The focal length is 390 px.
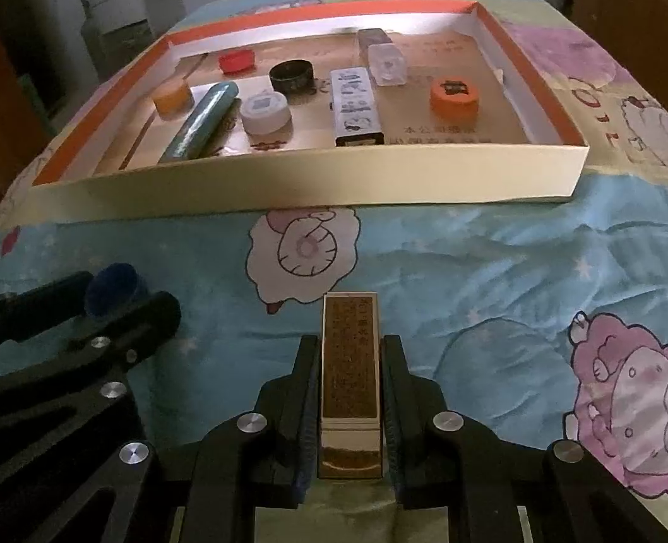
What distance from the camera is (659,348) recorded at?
0.110 metres

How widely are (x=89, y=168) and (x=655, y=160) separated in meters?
0.371

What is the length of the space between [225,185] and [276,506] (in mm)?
137

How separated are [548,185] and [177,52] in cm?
34.9

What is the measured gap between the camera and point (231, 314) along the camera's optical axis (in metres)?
0.148

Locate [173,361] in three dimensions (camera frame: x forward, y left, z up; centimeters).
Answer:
(13.9, 6.2, -3.5)

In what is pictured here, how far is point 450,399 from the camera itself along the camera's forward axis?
11.7 centimetres

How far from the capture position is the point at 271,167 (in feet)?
0.515

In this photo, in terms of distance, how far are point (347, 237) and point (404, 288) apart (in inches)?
1.33

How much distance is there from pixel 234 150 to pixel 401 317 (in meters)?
0.138

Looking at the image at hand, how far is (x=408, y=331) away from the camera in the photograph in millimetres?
134

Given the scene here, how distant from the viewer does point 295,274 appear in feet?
0.510

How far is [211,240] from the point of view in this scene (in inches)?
6.77

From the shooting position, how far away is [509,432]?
107 mm

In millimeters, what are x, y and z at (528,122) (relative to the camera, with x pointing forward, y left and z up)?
(192, -112, 85)

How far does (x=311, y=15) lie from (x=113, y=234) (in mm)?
249

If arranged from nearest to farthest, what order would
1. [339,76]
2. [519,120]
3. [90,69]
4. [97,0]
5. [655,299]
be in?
[655,299] < [519,120] < [339,76] < [97,0] < [90,69]

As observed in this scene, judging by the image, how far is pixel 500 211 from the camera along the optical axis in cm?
15.9

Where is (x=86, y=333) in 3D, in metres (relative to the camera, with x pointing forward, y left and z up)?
(0.107, 0.080, -0.021)

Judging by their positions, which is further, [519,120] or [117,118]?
[117,118]

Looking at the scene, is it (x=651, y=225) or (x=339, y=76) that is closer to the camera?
(x=651, y=225)

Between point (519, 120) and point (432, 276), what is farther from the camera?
point (519, 120)

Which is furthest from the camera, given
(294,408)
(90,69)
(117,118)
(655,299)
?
(90,69)
